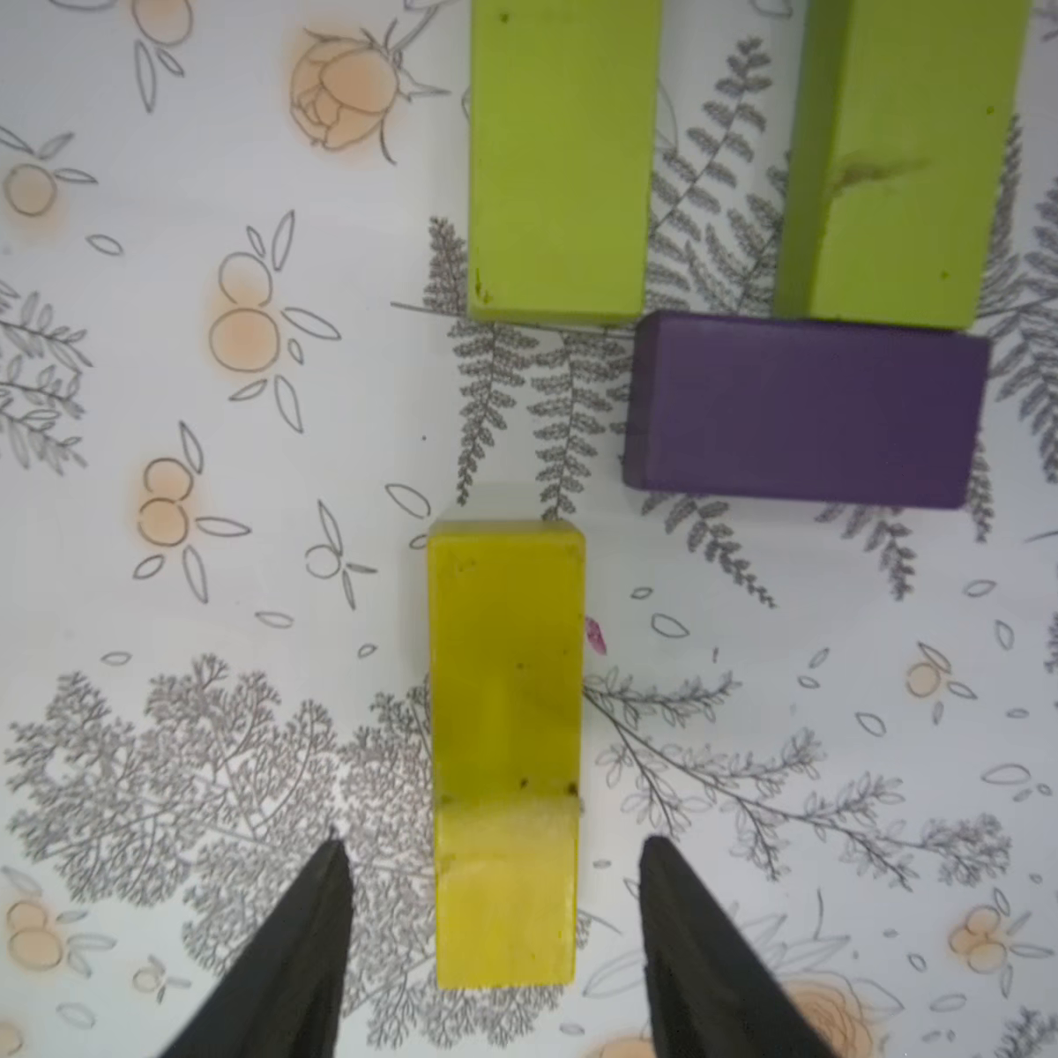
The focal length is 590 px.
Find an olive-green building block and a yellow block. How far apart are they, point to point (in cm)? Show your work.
Olive-green building block: pixel (911, 68), depth: about 9.5 cm
Yellow block: pixel (505, 570), depth: about 10.6 cm
Difference across the image: about 9.9 cm
Depth difference = 10.6 - 9.5 = 1.1 cm
Distance = sqrt(difference across the image^2 + depth difference^2) = sqrt(9.9^2 + 1.1^2) = 10.0 cm
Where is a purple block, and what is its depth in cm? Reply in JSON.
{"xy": [781, 409], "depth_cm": 10.3}
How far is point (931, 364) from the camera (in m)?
0.103
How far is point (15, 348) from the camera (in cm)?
10.9
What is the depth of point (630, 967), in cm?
13.9
